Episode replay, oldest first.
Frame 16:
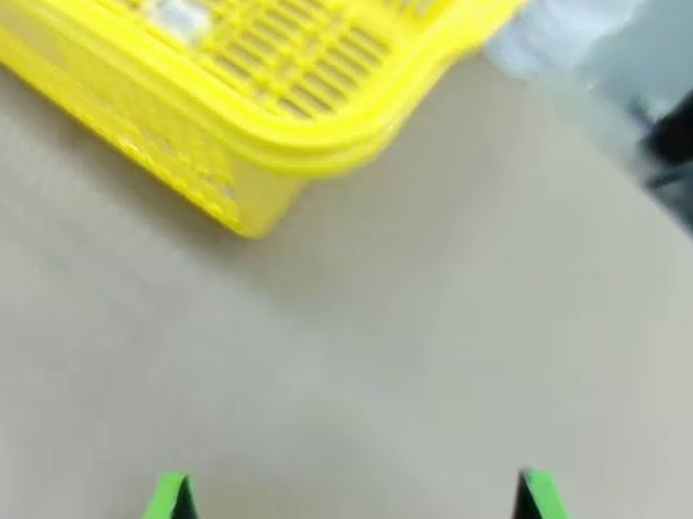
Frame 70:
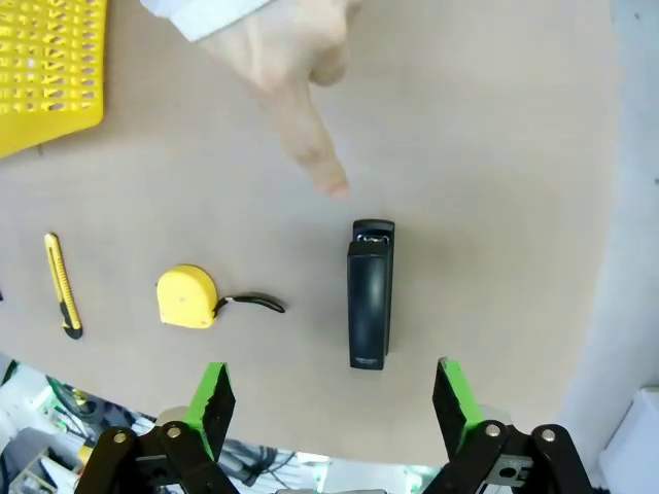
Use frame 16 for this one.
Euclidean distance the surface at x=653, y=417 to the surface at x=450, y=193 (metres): 0.21
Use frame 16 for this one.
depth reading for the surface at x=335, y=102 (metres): 0.36
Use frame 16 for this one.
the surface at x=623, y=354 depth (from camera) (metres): 0.36
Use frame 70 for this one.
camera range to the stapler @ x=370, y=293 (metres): 0.25
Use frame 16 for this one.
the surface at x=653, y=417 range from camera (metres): 0.36
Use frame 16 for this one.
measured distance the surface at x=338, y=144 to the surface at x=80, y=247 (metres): 0.22
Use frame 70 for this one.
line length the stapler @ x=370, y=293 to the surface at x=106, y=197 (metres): 0.28
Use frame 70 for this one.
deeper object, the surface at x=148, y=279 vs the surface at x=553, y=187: surface at x=148, y=279
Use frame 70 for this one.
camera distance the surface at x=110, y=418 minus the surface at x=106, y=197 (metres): 0.33
